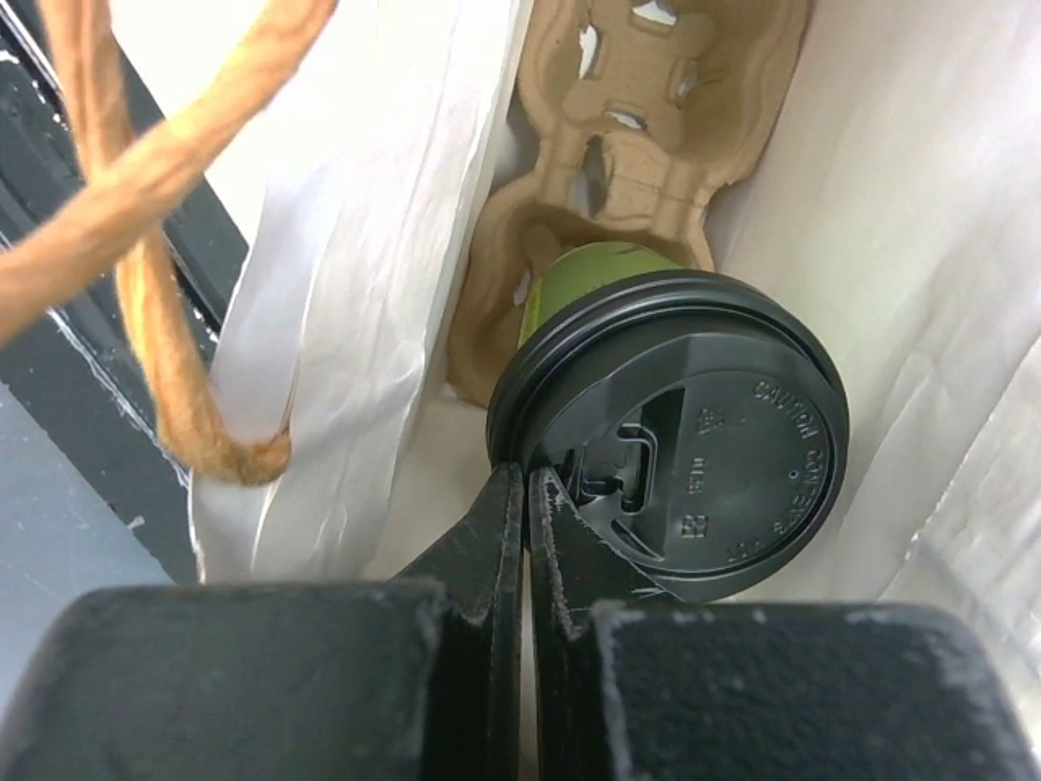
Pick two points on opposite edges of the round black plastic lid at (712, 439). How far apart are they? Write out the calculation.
Actual span ≈ 8.1 cm
Opposite edges: (549, 322), (823, 518)
Span in pixels = √((823 - 549)² + (518 - 322)²) = 337 px
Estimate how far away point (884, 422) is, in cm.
15.1
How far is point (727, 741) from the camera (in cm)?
2.9
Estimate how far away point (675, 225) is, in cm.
26.6
